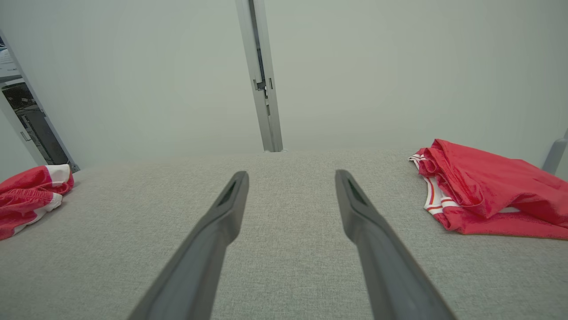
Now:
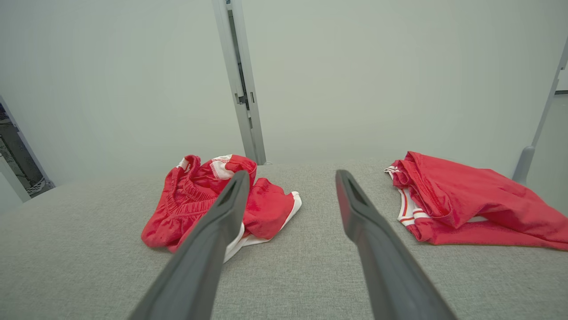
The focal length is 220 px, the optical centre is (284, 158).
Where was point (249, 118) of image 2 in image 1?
[267, 105]
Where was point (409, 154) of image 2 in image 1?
[436, 141]
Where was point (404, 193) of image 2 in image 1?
[430, 181]
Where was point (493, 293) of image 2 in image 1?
[525, 284]
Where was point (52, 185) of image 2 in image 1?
[77, 168]
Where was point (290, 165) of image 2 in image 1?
[310, 151]
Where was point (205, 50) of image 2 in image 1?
[224, 35]
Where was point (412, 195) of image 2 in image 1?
[440, 184]
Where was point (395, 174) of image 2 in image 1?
[421, 162]
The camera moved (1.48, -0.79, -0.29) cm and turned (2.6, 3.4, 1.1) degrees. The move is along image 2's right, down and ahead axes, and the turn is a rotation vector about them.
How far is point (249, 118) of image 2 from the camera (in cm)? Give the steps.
In image 1: (267, 105)
Lens distortion: small
With the camera's turn undone = (267, 105) rotated by (-2.6, -3.4, -1.1) degrees = (253, 116)
Parallax in x = 253 - 249 = 4 px, too small to triangulate
Depth by eye ≈ 77.6 cm
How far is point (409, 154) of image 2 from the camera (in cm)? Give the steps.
In image 1: (436, 141)
Lens distortion: small
With the camera's turn undone = (436, 141) rotated by (-2.6, -3.4, -1.1) degrees = (417, 149)
Parallax in x = 417 - 409 = 8 px, too small to triangulate
Depth by eye ≈ 39.4 cm
